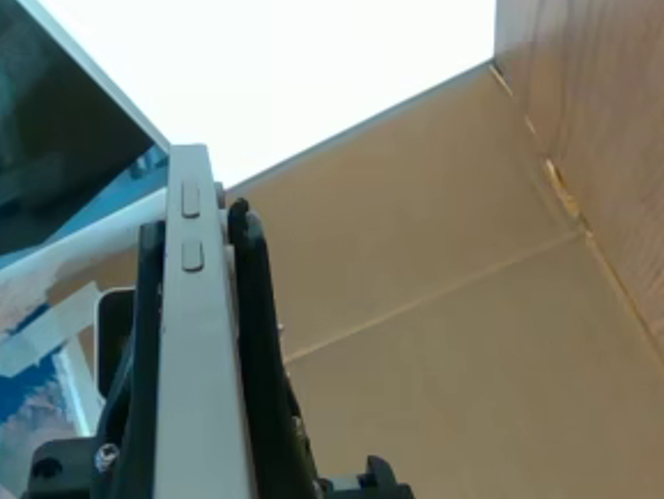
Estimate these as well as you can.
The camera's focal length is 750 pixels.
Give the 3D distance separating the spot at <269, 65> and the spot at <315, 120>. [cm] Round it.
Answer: about 14 centimetres
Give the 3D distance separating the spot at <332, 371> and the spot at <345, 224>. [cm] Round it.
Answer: about 17 centimetres
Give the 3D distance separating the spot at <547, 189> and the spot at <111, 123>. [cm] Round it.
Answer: about 46 centimetres
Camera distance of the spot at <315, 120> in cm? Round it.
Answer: about 88 centimetres
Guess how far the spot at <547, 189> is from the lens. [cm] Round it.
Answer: about 84 centimetres
